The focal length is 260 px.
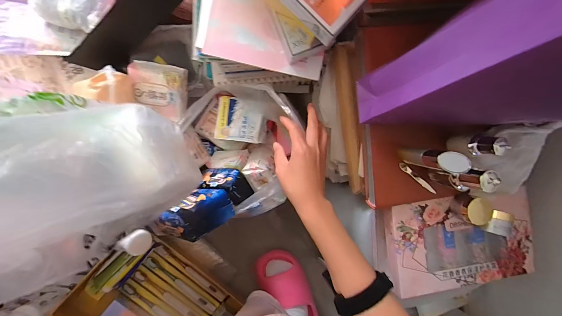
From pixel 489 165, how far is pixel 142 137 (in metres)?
0.449

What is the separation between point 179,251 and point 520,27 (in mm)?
638

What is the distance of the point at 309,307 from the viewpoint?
2.099 feet

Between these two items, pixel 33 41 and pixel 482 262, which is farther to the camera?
pixel 33 41

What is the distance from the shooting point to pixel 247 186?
52.1 centimetres

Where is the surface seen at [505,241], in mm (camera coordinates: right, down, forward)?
(360, 135, 417)

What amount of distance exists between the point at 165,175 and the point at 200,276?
1.352 ft

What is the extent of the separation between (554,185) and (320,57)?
0.360 meters

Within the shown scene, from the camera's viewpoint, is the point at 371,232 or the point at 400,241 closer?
the point at 400,241

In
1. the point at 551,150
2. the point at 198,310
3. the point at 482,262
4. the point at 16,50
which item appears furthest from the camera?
the point at 198,310

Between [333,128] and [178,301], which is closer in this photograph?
[333,128]

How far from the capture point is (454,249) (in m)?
0.407

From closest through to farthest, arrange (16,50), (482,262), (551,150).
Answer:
1. (551,150)
2. (482,262)
3. (16,50)

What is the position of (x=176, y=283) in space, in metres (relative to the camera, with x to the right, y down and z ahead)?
(-0.233, 0.279, 0.579)

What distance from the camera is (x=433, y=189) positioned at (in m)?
0.381

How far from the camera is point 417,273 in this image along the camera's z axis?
0.395 m

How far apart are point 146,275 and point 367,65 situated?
1.964 feet

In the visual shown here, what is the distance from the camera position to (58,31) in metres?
0.509

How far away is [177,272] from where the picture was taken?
0.581 metres

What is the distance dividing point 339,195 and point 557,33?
41.8 centimetres

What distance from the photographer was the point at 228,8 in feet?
1.224

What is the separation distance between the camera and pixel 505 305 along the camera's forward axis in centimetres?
57.0

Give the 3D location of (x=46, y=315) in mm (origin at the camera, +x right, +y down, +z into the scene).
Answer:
(-414, 277, 459)
